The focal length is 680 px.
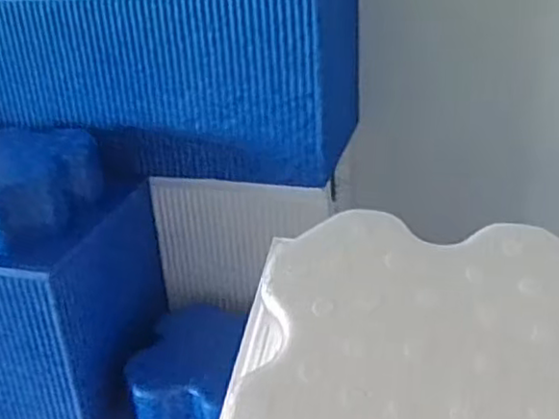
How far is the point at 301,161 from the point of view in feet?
1.703

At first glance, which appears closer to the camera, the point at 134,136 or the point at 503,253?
the point at 503,253

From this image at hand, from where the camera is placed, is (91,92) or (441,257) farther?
(91,92)

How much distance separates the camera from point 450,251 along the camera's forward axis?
24.2cm

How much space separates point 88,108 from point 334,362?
15.97 inches

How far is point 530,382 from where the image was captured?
0.679 ft

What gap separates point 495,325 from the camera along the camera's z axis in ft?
0.722

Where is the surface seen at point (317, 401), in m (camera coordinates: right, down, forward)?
(0.011, 0.059, 0.212)

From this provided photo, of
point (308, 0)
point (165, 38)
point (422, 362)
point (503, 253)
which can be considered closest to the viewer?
point (422, 362)

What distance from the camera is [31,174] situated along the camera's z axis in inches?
18.56

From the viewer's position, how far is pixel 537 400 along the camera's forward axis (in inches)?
8.02

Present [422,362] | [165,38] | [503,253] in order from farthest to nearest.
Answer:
[165,38]
[503,253]
[422,362]

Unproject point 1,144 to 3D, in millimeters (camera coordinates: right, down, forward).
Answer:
(-215, -50, 518)

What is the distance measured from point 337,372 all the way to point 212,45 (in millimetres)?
343

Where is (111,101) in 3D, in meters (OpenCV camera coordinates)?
(-0.138, -0.089, 0.552)

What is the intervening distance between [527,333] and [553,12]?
1.383 feet

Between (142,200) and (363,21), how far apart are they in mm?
250

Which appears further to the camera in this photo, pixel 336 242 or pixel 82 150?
pixel 82 150

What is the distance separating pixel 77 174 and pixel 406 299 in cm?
33.4

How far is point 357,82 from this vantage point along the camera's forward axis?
2.083ft

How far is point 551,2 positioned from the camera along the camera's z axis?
55.8 centimetres

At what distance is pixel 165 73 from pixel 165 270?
18.0 centimetres

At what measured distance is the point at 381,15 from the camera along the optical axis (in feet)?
1.984
